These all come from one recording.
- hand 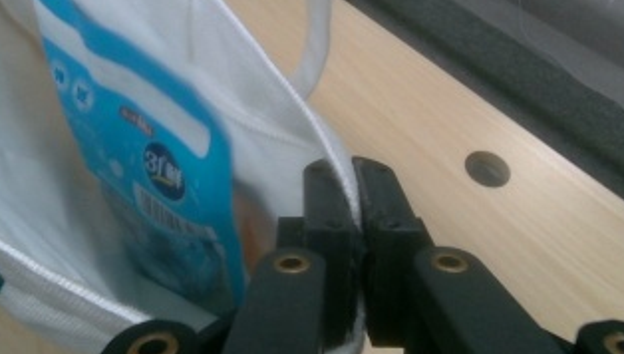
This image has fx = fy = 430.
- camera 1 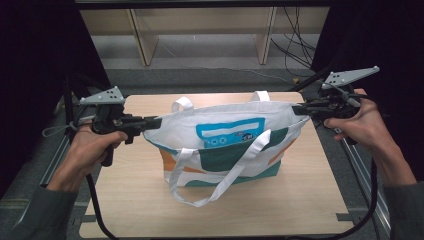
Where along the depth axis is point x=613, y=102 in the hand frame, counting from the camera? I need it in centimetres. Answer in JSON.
{"estimate_cm": 150.6}

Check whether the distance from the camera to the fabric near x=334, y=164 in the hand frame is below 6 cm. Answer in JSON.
{"estimate": false}

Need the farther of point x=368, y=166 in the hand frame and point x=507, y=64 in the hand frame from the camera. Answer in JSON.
{"estimate": "point x=507, y=64 in the hand frame"}

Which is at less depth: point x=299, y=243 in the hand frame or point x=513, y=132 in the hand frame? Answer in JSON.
{"estimate": "point x=299, y=243 in the hand frame"}

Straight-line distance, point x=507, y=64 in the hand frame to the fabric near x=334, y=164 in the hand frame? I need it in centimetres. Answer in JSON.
{"estimate_cm": 171.6}

